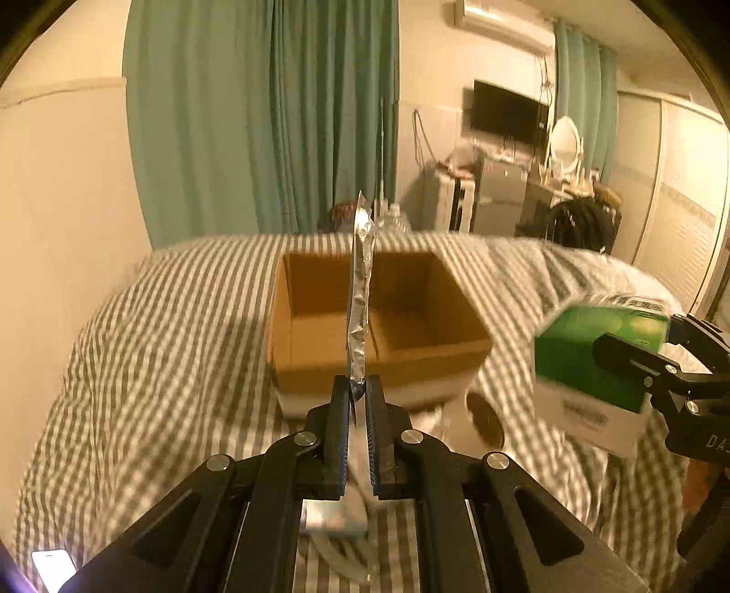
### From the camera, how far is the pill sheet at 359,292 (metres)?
0.10m.

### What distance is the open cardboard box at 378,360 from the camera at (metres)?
0.23m.

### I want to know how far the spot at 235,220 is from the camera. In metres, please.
1.23m.

